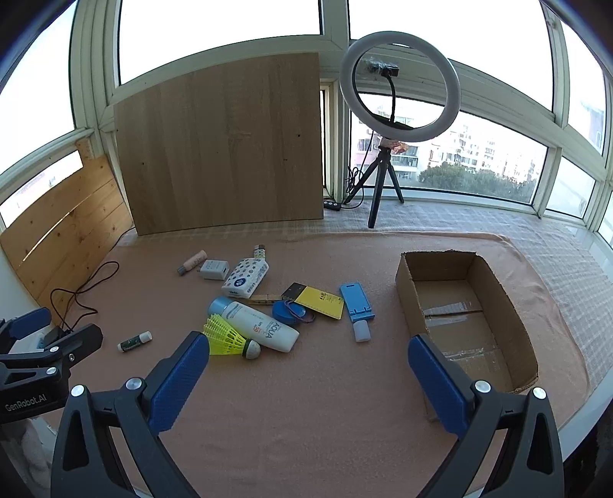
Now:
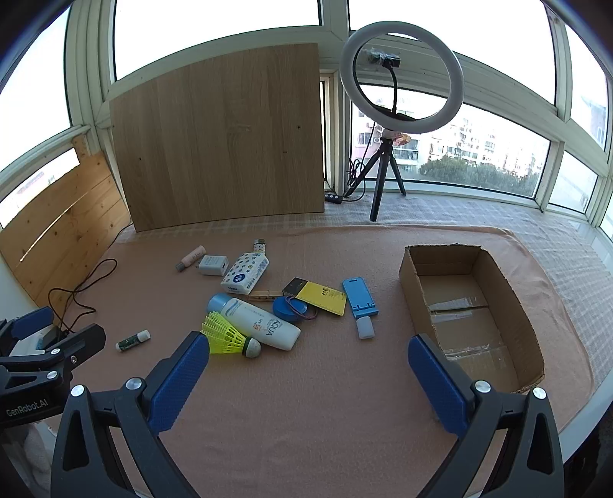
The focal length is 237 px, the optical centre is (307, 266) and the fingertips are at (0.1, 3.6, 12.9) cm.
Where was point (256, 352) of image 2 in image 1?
[255, 354]
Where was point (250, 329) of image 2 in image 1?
[250, 331]
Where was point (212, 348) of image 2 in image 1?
[212, 349]
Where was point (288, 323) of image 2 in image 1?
[287, 325]
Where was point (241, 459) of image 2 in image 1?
[239, 456]
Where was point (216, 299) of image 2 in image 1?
[217, 302]
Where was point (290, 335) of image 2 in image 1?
[289, 337]
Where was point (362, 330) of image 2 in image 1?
[358, 333]
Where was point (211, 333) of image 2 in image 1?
[212, 335]
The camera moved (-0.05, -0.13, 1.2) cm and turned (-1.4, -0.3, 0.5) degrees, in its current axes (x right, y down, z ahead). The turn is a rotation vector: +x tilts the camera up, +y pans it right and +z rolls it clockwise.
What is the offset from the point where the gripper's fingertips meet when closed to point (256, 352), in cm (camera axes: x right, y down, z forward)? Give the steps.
Match in image 1: (255, 354)
Lens distortion: small
With the camera's turn undone = (255, 354) rotated by (1.4, 0.3, -0.5) degrees = (257, 348)
Disparity in y = 348 - 352 = -4 px, too small to triangulate
Depth by eye ≈ 28.9 cm
Right of the camera ≈ -6.7 cm
Down from the camera ≈ 11.3 cm
Offset = (right, down, depth) - fingertips = (-6.7, 11.3, 28.9) - (0.1, 3.6, 12.9) = (-6.8, 7.7, 16.0) cm
Between the fingers? no
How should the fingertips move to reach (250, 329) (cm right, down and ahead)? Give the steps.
Match in image 1: (250, 331)
Lens distortion: small
With the camera's turn undone = (250, 331) rotated by (1.4, 0.3, -0.5) degrees = (252, 325)
Disparity in y = 325 - 329 = -4 px, too small to triangulate
Depth by eye ≈ 30.5 cm
Right of the camera ≈ -7.7 cm
Down from the camera ≈ 8.5 cm
Offset = (right, down, depth) - fingertips = (-7.7, 8.5, 30.5) - (0.1, 3.6, 12.9) = (-7.8, 4.9, 17.6) cm
Between the fingers? no
